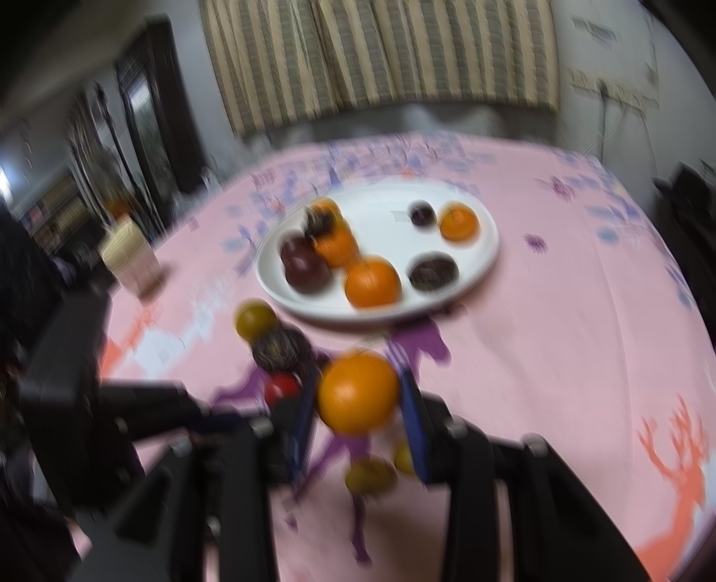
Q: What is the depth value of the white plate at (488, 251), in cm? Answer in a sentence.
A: From where the picture was taken, the white plate at (488, 251) is about 22 cm away.
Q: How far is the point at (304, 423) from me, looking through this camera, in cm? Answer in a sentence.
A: The point at (304, 423) sits 9 cm from the camera.
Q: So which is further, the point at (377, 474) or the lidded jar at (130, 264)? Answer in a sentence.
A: Comparing how far the point at (377, 474) and the lidded jar at (130, 264) are from the camera, the farther is the lidded jar at (130, 264).
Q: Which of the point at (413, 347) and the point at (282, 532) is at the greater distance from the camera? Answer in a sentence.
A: Of the point at (413, 347) and the point at (282, 532), the one with the larger depth is the point at (413, 347).
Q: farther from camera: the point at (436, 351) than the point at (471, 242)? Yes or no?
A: No.
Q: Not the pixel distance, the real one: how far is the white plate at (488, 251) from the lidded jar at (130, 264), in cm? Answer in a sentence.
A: The white plate at (488, 251) and the lidded jar at (130, 264) sit about 47 cm from each other.
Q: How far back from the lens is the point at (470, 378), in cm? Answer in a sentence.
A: Along the camera's viewing axis, the point at (470, 378) is 18 cm out.
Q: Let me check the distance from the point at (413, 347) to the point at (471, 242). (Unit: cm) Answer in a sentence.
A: The distance of the point at (413, 347) from the point at (471, 242) is about 14 cm.
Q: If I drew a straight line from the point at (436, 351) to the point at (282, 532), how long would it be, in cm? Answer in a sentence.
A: Measured point to point, the point at (436, 351) and the point at (282, 532) are 17 cm apart.
